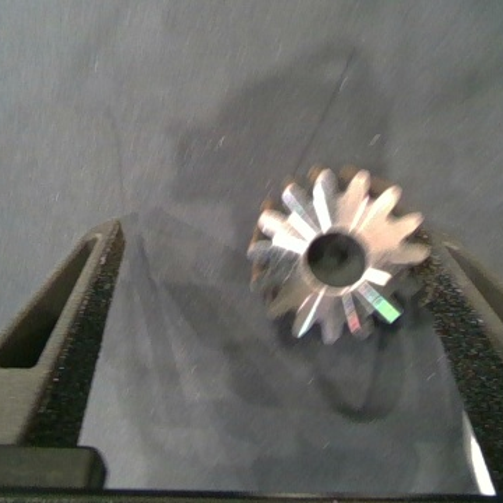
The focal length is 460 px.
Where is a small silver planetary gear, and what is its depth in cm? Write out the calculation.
Location: (331, 249)
Edge pixels: (298, 336), (370, 178)
Size in the image = sqrt((370 - 298)^2 + (336 - 178)^2) = 174 px
Actual size ≈ 4.4 cm
Depth = focal length * actual size / size in the image = 460 * 4.4 / 174 = 11.6 cm
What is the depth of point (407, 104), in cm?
12.3
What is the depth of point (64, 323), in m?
0.085
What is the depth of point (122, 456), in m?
0.157
